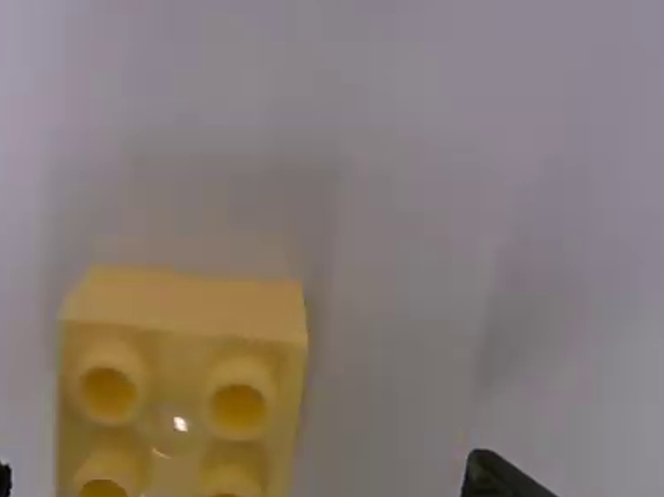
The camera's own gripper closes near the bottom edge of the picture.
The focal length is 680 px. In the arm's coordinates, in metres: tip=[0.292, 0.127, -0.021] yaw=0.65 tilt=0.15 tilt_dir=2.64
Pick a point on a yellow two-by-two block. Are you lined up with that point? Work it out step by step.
Yellow two-by-two block: at (179, 419)
Going straight down, the gripper lands at: (236, 494)
Gap right in the picture ≈ -0.007 m
Gap up in the picture ≈ 0.014 m
Picture right, in the arm's axes = (cos(yaw), sin(yaw)) = (cos(0.65), sin(0.65)) = (0.796, 0.605)
Picture up, in the arm's axes = (-sin(yaw), cos(yaw)) = (-0.605, 0.796)
Move = gap right * picture right + gap up * picture up = -0.007 * (0.796, 0.605) + 0.014 * (-0.605, 0.796) = (-0.014, 0.007) m
Goal = tip + move = (0.292, 0.127) + (-0.014, 0.007) = (0.278, 0.134) m
Length of the move = sqrt((-0.014)^2 + 0.007^2) = 0.016 m
Lined up (within 0.02 m)? 0.016 < 0.02, so yes
